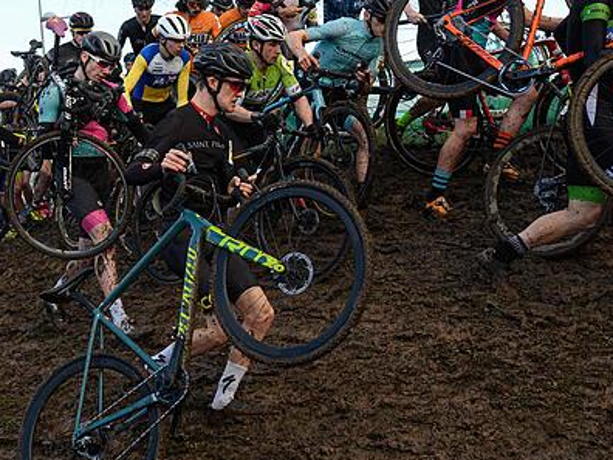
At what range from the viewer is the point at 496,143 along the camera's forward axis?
8.67m

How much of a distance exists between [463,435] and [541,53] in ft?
14.3

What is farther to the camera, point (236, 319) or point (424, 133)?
point (424, 133)

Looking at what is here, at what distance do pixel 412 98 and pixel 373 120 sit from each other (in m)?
0.46

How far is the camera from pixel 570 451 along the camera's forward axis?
222 inches

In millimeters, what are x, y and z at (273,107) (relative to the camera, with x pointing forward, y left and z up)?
(8221, 271, 996)

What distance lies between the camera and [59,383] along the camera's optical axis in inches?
216

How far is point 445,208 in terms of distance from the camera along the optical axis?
909cm

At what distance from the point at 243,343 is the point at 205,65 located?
1667 millimetres

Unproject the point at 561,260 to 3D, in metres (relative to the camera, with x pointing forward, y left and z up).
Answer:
(7.88, -1.92, -0.23)

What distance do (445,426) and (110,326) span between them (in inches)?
80.2

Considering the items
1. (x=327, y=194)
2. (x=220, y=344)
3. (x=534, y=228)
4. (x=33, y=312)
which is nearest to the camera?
(x=327, y=194)

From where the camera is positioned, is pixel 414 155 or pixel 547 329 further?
pixel 414 155

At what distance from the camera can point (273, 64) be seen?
841cm

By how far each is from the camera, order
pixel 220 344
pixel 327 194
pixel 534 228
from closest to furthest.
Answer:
pixel 327 194 < pixel 220 344 < pixel 534 228

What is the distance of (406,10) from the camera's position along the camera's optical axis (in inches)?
304

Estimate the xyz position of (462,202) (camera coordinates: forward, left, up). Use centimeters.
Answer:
(951, -143, 26)

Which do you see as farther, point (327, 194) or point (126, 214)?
point (126, 214)

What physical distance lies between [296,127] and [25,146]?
2.37 metres

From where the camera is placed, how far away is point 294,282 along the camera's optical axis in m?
5.39

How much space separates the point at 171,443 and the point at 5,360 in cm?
277

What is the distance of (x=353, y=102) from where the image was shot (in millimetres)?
8926

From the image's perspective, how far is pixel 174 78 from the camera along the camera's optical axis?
848 centimetres
